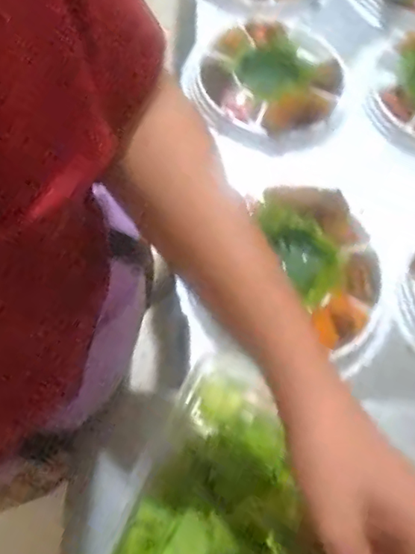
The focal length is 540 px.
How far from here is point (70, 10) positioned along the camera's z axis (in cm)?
29.1

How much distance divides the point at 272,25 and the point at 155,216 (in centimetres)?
47.5

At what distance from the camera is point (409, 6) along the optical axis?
73.1cm

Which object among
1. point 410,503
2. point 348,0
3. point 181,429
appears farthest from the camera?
point 348,0

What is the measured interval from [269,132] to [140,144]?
0.349 meters

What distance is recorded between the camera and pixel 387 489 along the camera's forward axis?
302 mm

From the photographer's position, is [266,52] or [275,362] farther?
[266,52]

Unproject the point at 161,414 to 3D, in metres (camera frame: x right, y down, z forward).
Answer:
(-0.043, 0.117, 0.520)

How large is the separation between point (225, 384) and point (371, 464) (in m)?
0.249

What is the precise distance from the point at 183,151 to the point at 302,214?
29.0 cm

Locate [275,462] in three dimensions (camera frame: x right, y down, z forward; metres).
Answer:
(0.049, 0.132, 0.446)

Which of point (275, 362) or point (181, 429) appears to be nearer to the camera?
point (275, 362)

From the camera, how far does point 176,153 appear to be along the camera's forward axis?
32.5 cm

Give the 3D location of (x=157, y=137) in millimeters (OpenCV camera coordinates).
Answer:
(-31, -88, 324)

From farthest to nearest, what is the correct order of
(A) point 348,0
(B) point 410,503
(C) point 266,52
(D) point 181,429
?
(A) point 348,0 > (C) point 266,52 > (D) point 181,429 > (B) point 410,503

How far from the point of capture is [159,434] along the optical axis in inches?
20.15

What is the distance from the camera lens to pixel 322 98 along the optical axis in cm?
65.8

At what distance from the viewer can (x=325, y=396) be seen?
310 millimetres

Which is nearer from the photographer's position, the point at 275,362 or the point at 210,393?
the point at 275,362

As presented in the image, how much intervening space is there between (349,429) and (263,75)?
0.498m

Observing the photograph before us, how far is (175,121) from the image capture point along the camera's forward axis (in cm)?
32.0

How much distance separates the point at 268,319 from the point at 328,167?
55.5 centimetres

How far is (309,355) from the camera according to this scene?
312 mm
